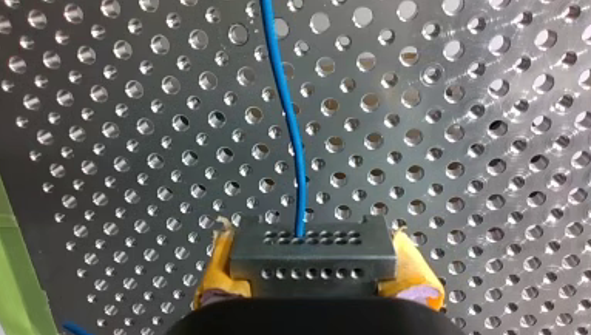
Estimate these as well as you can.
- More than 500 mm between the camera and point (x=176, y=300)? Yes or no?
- no
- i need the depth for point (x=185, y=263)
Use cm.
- 28.5 cm
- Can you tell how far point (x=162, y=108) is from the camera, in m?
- 0.248 m
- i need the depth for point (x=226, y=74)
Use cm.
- 23.6 cm
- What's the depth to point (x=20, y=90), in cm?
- 25.4 cm
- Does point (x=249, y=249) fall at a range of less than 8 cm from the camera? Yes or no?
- no
